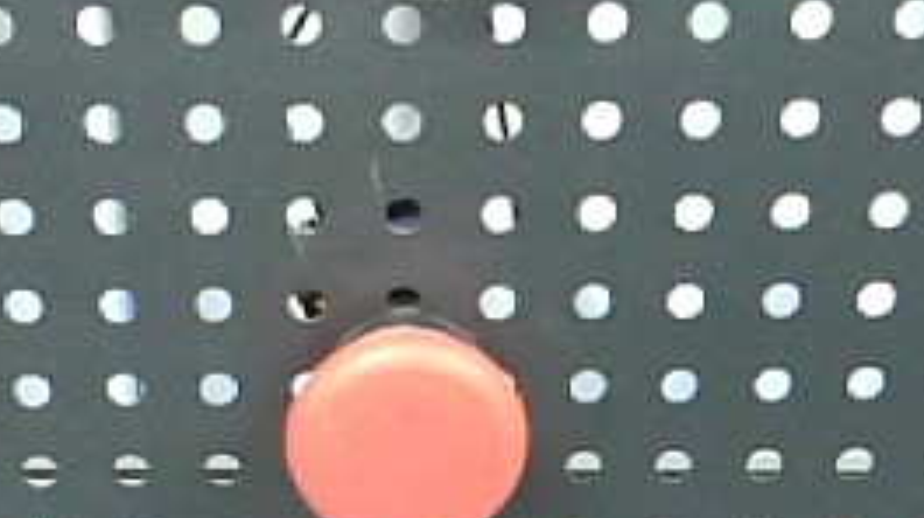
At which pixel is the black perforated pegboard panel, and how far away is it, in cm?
(750, 477), 30.0 cm
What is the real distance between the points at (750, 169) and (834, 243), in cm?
2.0
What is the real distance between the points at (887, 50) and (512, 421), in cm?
8.2
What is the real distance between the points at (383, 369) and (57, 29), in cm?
7.2
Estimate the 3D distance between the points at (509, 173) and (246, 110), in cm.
4.3
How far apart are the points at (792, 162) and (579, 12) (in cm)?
4.3
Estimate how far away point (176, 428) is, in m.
0.297
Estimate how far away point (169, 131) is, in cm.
27.3
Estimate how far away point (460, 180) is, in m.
0.277
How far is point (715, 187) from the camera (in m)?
0.277
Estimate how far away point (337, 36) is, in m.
0.268
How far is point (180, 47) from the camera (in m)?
0.267
